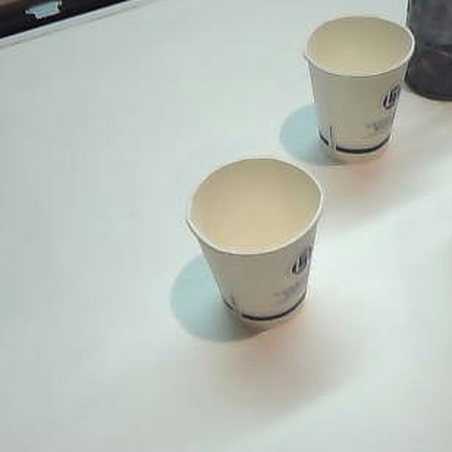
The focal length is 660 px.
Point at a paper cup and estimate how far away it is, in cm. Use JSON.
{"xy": [256, 210], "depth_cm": 40.8}
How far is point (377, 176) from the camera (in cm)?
49.2
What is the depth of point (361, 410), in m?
0.373
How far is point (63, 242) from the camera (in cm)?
46.4
